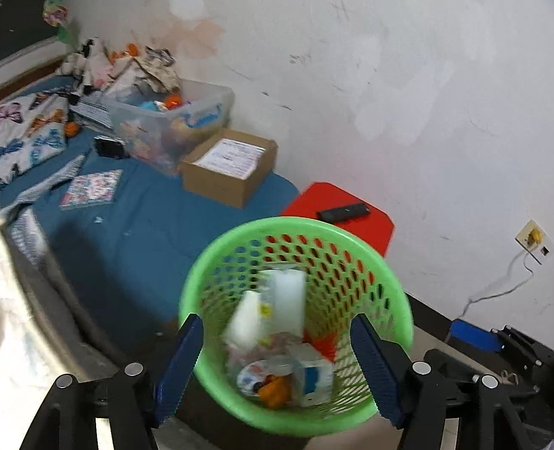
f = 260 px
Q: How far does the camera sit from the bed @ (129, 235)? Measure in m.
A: Somewhere near 0.616 metres.
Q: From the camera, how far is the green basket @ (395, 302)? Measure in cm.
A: Around 29.6 centimetres.
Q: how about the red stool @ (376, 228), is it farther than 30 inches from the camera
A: no
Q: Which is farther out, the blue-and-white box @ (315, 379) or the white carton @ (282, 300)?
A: The white carton is farther.
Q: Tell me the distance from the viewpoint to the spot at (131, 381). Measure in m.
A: Close to 0.060 metres.
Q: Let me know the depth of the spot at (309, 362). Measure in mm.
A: Its depth is about 306 millimetres.
